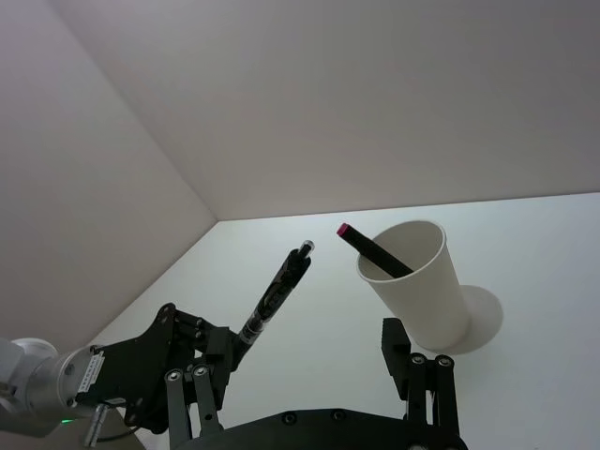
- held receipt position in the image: not found
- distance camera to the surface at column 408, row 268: 38 cm
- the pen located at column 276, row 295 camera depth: 20 cm
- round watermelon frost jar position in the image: not visible
